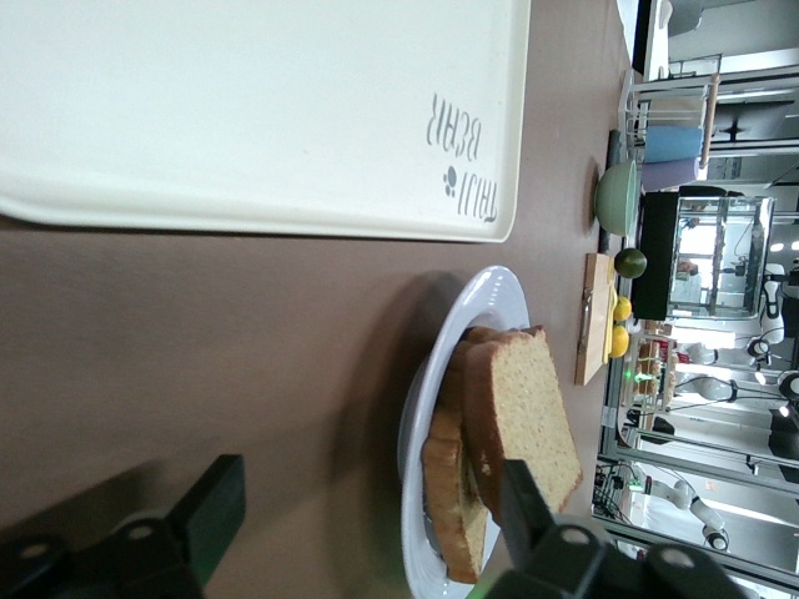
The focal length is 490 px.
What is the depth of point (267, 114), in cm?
16.9
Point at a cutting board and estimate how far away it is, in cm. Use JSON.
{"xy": [601, 275], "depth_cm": 89.9}
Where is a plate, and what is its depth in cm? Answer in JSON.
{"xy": [492, 302], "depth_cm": 31.9}
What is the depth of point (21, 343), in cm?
11.2
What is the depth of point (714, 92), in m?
0.983
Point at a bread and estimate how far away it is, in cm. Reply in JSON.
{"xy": [514, 414], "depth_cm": 25.9}
